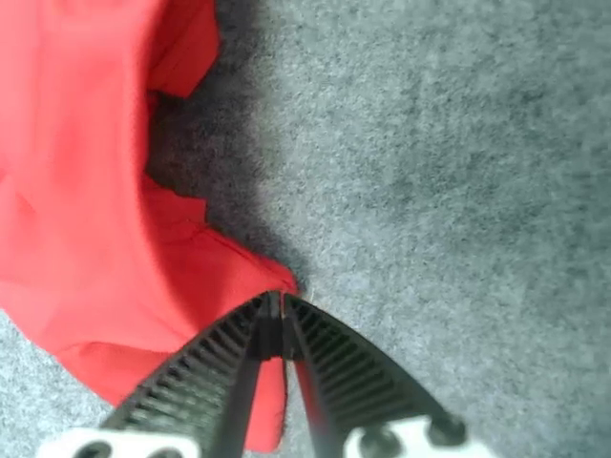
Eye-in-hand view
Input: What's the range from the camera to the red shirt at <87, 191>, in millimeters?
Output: 148 millimeters
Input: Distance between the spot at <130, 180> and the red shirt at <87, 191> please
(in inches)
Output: 1.1 inches
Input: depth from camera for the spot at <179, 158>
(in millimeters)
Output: 199 millimeters
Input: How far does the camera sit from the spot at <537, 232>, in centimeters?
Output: 16.9 centimeters
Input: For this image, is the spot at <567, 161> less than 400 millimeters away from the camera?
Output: Yes
